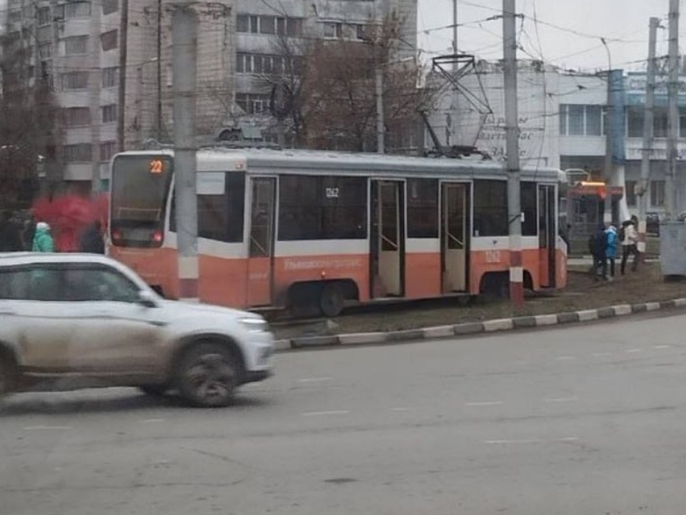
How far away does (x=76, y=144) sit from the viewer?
25299mm

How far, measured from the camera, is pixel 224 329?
13.6 metres

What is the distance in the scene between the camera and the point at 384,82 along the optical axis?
47.8 meters

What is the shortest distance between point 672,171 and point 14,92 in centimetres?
1712

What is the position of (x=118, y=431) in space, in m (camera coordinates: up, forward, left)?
(-1.54, 11.73, 1.98)

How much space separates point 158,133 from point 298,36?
68.9 ft

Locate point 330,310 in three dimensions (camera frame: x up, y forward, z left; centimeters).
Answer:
(-95, 2396, 23)

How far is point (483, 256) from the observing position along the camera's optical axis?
88.8 feet

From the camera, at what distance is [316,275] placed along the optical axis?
23558 mm

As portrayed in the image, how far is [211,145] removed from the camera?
78.0 feet

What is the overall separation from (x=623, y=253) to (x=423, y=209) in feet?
40.0

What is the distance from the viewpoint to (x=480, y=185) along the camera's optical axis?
27095 mm

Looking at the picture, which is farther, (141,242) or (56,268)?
(141,242)

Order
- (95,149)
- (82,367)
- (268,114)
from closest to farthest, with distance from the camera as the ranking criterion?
(82,367) → (95,149) → (268,114)

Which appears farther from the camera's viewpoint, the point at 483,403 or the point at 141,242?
the point at 141,242

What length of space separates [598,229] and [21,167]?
16.5 m

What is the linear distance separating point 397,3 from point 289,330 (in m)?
39.6

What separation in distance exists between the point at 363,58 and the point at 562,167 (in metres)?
25.2

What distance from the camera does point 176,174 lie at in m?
19.7

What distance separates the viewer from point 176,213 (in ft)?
65.0

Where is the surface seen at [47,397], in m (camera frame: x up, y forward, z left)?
(-1.41, 13.46, 2.99)

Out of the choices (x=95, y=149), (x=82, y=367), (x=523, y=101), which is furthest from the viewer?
(x=523, y=101)

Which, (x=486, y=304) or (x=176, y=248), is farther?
(x=486, y=304)
